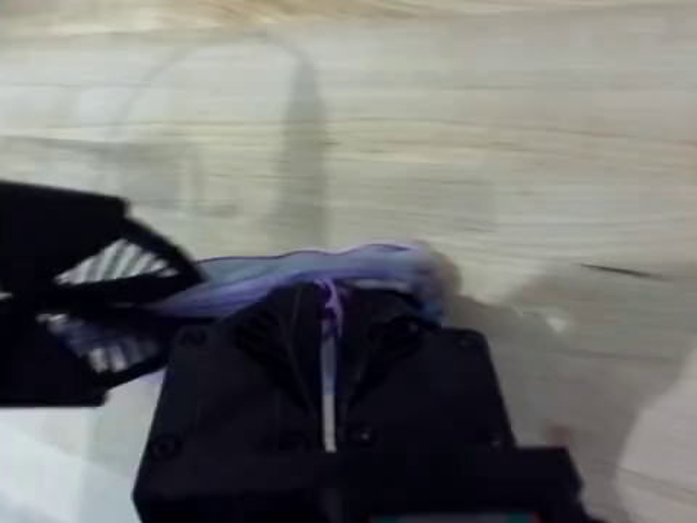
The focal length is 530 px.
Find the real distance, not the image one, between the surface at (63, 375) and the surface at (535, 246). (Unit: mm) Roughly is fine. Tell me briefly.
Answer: 228 mm or so.
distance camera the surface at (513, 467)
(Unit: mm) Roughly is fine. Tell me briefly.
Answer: Its depth is about 105 mm.
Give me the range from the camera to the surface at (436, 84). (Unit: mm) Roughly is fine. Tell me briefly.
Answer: Its depth is about 314 mm.
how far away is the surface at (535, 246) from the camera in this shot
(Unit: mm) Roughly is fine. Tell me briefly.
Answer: Looks like 281 mm.
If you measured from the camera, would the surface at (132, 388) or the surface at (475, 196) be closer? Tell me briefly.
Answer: The surface at (475, 196) is closer.
